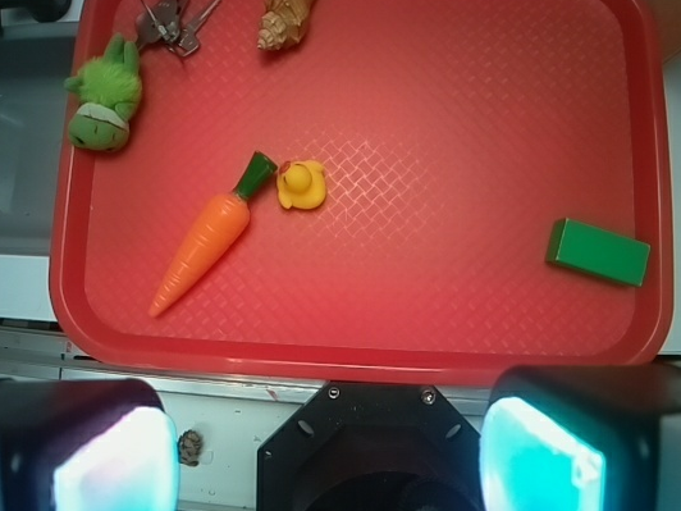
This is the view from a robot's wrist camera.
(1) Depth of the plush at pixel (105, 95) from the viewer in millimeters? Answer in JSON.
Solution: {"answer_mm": 258}
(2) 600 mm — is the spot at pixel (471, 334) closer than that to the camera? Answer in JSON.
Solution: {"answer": true}
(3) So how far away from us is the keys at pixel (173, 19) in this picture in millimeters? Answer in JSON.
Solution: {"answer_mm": 288}
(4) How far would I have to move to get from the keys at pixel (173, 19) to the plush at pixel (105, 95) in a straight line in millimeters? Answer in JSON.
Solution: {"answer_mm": 79}
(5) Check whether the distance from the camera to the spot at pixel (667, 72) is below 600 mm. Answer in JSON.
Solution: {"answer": true}
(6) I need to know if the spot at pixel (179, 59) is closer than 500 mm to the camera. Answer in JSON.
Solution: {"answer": true}
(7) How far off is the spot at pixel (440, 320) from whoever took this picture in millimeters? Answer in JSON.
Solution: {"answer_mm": 283}
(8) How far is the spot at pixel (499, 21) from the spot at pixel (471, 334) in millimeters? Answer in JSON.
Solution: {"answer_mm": 224}
